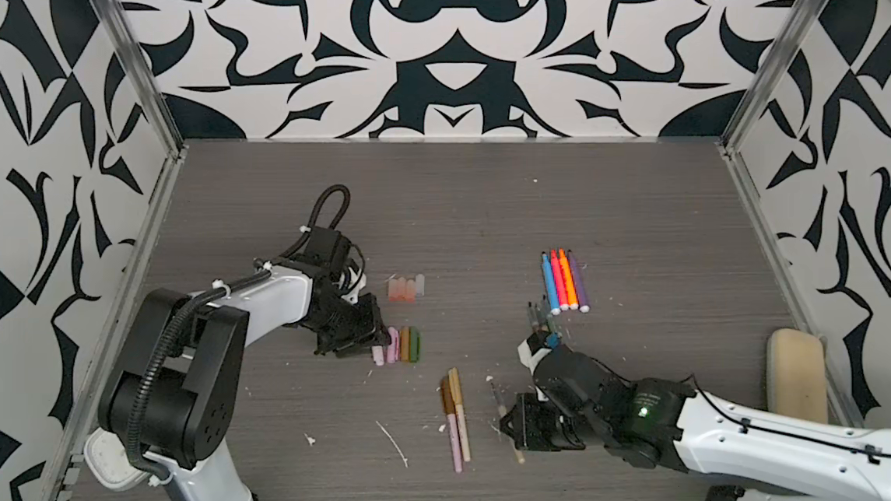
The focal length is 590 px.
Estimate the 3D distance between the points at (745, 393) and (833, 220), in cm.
32.8
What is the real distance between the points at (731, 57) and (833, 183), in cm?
30.6
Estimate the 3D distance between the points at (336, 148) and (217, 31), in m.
0.333
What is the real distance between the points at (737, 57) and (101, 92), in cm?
117.0
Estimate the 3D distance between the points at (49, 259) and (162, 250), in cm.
21.1
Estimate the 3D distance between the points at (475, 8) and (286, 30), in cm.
34.4
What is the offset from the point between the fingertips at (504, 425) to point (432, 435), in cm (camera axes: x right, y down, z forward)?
-9.9, 3.1, 4.4
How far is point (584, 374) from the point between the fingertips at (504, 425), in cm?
23.3
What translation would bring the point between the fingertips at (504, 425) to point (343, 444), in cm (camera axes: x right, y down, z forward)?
-22.7, 4.2, 3.6
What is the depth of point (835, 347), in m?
0.947
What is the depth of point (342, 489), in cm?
81.0
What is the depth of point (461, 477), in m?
0.819
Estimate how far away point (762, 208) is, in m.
1.189
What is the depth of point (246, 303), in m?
0.565
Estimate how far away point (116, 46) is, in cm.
105.8
